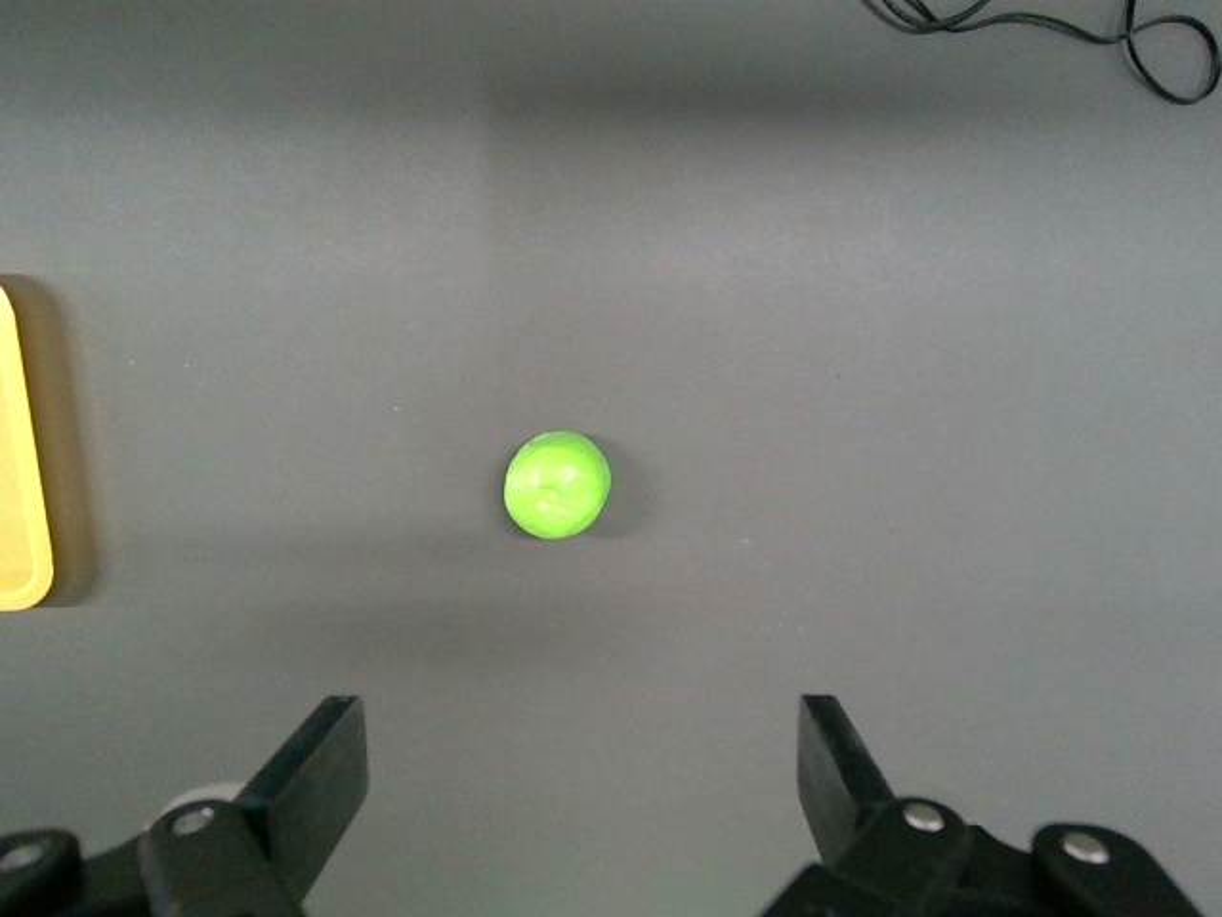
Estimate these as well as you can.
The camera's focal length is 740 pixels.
Q: Range to the tray, in inches?
A: 23.5
Q: narrower than 4 inches, the green apple?
A: Yes.
